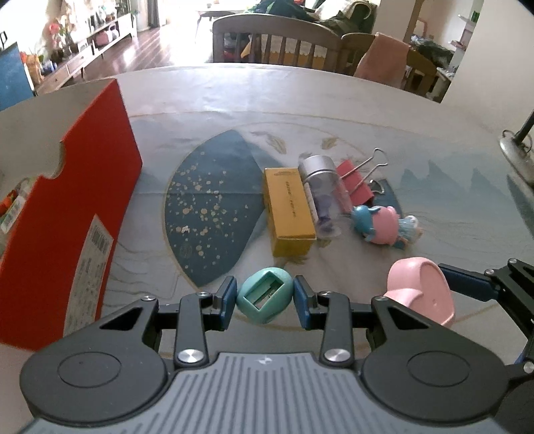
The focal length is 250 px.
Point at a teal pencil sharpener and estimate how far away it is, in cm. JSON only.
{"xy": [267, 300], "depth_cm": 12.7}
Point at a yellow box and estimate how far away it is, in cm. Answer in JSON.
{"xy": [288, 210], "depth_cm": 19.2}
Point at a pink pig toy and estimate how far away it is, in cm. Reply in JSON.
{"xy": [383, 226], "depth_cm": 19.8}
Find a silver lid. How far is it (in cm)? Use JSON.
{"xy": [318, 164], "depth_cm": 21.7}
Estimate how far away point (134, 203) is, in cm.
22.2
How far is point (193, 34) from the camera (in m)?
2.589
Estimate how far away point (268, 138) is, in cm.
28.7
